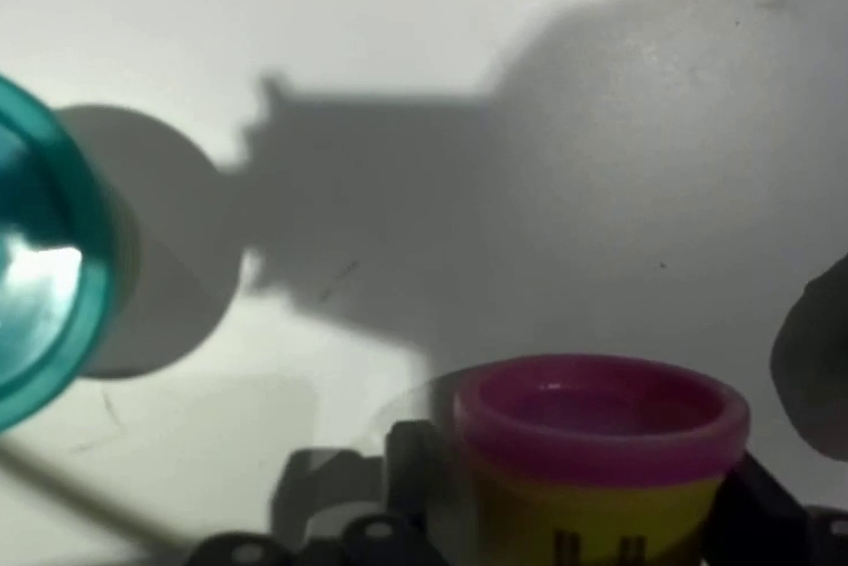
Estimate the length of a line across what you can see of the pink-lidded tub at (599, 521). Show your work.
Real span ≈ 3.9 cm
Opposite edges: (469, 487), (703, 526)
Span in pixels = √((703 - 469)² + (526 - 487)²) = 237 px
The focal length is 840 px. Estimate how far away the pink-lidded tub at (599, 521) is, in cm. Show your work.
Distance from the camera = focal length × real span / span in pixels = 840 × 3.9 / 237 = 13.8 cm
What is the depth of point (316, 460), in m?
0.175
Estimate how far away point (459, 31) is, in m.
0.165
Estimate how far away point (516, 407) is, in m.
0.156
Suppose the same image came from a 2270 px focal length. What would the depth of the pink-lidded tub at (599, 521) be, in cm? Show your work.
Distance from the camera = focal length × real span / span in pixels = 2270 × 3.9 / 237 = 37.4 cm
